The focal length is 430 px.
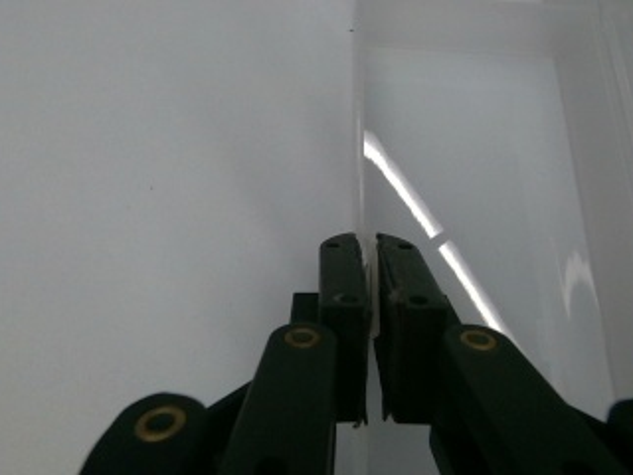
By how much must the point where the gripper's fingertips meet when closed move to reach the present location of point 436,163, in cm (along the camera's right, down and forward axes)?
(2.1, -2.6, 0.1)

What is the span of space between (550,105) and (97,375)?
144 mm

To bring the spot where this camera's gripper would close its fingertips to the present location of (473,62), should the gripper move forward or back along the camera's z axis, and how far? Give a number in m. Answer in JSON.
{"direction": "forward", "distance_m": 0.018}

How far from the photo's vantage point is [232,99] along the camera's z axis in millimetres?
135

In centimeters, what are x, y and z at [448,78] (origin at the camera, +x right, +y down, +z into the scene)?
(3.9, -4.8, 12.8)

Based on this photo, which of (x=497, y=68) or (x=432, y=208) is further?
(x=497, y=68)

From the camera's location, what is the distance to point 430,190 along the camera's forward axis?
0.357 ft

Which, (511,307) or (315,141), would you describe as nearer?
(511,307)

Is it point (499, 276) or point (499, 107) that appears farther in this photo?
point (499, 107)

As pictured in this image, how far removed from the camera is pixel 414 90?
0.417 feet

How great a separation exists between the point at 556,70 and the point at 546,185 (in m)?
0.05

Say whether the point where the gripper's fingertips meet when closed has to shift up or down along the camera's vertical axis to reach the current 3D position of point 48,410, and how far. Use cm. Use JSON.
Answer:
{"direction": "down", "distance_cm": 3.6}

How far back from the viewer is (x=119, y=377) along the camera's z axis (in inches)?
4.25

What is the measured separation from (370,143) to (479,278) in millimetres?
52

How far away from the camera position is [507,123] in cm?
11.9

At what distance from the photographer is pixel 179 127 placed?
0.13m

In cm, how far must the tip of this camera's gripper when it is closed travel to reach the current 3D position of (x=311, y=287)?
1.4

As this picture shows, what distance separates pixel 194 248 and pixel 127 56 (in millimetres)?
70

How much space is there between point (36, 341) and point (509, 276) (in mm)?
118

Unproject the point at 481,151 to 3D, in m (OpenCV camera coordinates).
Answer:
(0.044, -0.023, 0.113)

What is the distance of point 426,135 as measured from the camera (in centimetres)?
11.8

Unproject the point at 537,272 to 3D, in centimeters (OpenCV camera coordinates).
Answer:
(5.2, 0.8, 10.0)

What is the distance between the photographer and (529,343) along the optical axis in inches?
3.77

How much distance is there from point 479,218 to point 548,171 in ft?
0.08

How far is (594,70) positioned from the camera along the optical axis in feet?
0.41
